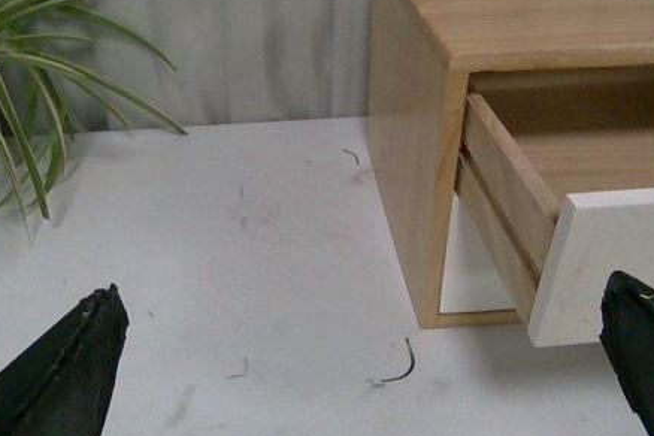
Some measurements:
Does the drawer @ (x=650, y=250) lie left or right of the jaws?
Right.
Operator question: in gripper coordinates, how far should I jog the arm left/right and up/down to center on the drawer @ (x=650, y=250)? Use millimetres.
128 millimeters to the right and 75 millimeters down.
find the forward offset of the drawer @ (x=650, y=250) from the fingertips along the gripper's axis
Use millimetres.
About 99 millimeters.
